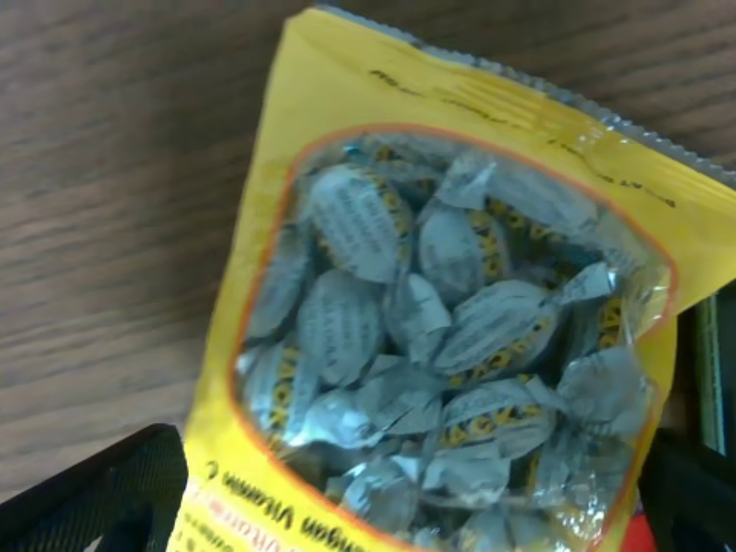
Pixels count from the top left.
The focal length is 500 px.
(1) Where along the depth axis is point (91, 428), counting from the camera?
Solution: 14.0 centimetres
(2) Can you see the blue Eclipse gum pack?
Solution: no
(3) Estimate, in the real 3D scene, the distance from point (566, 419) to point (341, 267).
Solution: 5.3 centimetres
